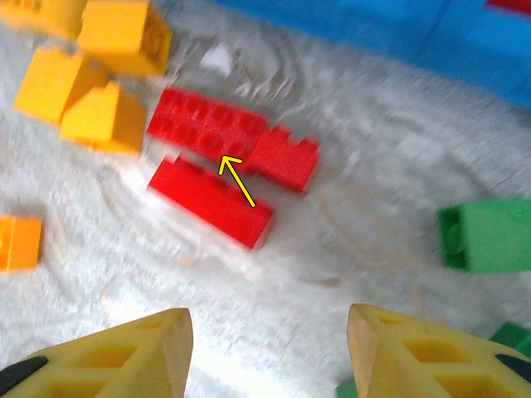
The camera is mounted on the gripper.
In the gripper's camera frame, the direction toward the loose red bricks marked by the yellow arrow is up.
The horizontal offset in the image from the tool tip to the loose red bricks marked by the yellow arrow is 0.023 meters to the left.
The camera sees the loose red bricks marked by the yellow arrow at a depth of 0.174 meters.
